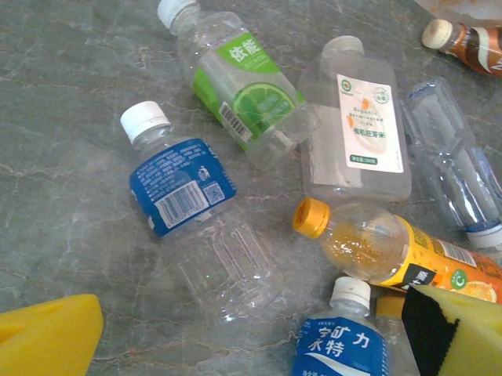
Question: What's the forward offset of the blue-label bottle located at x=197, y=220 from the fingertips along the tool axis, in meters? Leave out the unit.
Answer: 0.094

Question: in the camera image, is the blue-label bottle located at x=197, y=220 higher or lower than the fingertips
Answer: higher

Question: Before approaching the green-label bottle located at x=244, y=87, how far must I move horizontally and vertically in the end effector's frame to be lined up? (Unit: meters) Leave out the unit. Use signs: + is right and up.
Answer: -0.006, 0.040

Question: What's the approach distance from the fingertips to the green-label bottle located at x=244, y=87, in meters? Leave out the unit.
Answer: 0.172

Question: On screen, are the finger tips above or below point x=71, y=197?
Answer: below

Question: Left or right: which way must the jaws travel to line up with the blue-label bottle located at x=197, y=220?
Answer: left

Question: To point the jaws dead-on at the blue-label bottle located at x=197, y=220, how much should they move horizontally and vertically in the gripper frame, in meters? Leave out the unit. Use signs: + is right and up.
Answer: -0.034, -0.029

